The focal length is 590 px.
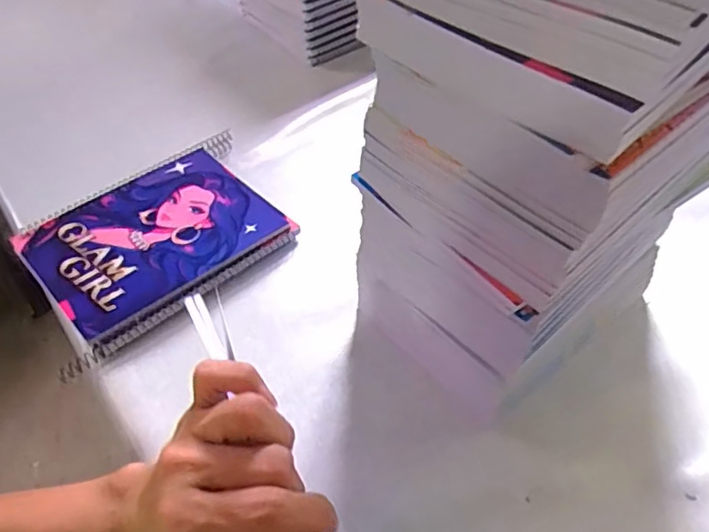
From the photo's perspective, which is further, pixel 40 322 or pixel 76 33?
pixel 40 322

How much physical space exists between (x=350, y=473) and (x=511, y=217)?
0.208 meters

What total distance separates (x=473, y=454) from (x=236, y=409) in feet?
0.749

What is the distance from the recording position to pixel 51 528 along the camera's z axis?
0.285 meters

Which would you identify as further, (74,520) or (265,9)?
(265,9)

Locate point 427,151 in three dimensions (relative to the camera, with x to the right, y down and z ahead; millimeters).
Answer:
(40, -63, 326)

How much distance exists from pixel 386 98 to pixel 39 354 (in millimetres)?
1326

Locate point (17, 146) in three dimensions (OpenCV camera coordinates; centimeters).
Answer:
(-68.0, -24.1, 117.3)

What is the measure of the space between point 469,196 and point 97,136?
3.389 feet

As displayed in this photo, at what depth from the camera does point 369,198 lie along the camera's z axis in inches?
15.96

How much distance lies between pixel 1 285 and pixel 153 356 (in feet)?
3.586

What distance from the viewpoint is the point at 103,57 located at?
100.0cm

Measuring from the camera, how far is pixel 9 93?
109.2 cm

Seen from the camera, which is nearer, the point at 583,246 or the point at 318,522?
the point at 318,522

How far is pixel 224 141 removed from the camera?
617 mm

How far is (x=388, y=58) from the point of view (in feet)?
1.019

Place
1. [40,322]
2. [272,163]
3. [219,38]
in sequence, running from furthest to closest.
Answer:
1. [40,322]
2. [219,38]
3. [272,163]

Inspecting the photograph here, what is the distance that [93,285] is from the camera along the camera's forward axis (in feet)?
1.573

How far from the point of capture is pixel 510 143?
28.6cm

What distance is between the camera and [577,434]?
0.420 m

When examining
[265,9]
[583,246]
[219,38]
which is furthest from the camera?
[219,38]

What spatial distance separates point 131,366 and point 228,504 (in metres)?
0.262

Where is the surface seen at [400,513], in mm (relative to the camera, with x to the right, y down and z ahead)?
(29, 160, 383)
